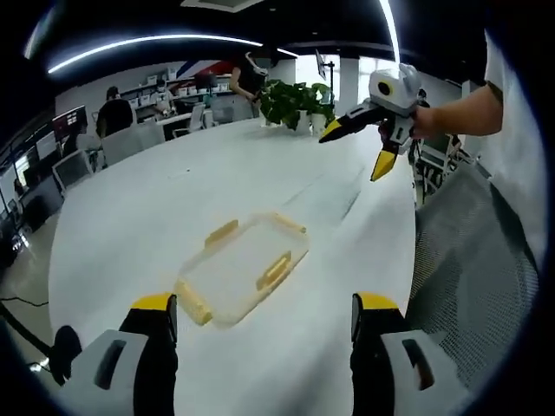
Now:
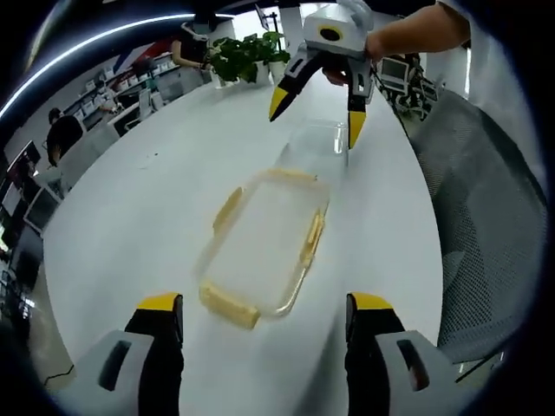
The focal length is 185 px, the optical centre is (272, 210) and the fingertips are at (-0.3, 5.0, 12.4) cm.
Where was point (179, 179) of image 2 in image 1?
[198, 198]
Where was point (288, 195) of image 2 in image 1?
[277, 238]
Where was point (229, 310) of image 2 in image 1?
[189, 304]
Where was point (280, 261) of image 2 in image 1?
[245, 284]
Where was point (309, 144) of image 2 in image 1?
[315, 199]
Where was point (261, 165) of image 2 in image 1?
[266, 206]
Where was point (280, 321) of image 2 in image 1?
[229, 328]
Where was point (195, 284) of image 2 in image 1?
[175, 278]
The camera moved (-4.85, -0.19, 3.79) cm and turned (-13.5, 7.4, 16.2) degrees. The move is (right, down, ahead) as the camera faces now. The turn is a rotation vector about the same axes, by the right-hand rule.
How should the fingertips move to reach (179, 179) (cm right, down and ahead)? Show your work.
In image 1: (198, 198)
Lens distortion: too large to triangulate
Depth ≈ 29.8 cm
Right of the camera ≈ -16.6 cm
Down from the camera ≈ -5.5 cm
From the fingertips = (right, down, depth) - fingertips = (-16.6, -5.5, 29.8) - (-0.3, 5.0, 12.4) = (-16.3, -10.5, 17.4) cm
Between the fingers? no
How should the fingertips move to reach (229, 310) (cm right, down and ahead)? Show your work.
In image 1: (189, 304)
Lens distortion: too large to triangulate
Depth ≈ 15.2 cm
Right of the camera ≈ -4.1 cm
Down from the camera ≈ 9.5 cm
From the fingertips = (right, down, depth) - fingertips = (-4.1, 9.5, 15.2) - (-0.3, 5.0, 12.4) = (-3.8, 4.5, 2.8) cm
Between the fingers? no
